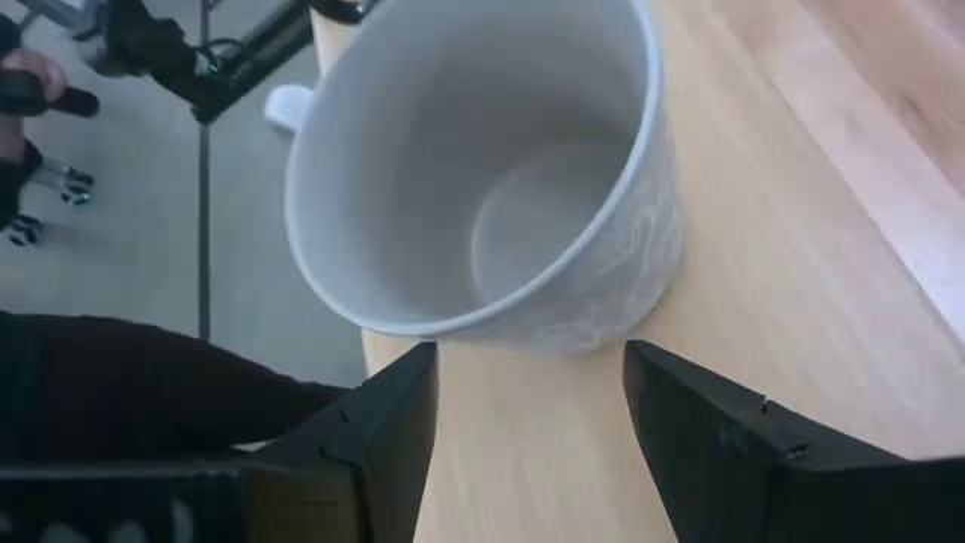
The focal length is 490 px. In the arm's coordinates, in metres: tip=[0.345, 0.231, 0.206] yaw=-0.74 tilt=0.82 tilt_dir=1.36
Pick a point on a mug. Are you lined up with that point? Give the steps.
Mug: pixel (484, 223)
Where the gripper would land if lowered vertically: (612, 385)
Gap right in the image ≈ -0.036 m
Gap up in the image ≈ 0.059 m
Image right, in the arm's axes = (cos(yaw), sin(yaw)) = (cos(-0.74), sin(-0.74)) = (0.738, -0.674)
Image up, in the arm's axes = (-sin(yaw), cos(yaw)) = (0.674, 0.738)
Move = gap right · image right + gap up · image up = -0.036 · (0.738, -0.674) + 0.059 · (0.674, 0.738) = (0.013, 0.068) m
Target = tip + move = (0.345, 0.231) + (0.013, 0.068) = (0.358, 0.299) m
Distance to move = √(0.013² + 0.068²) = 0.069 m
Lined up (within 0.02 m)? 0.069 ≥ 0.02, so no
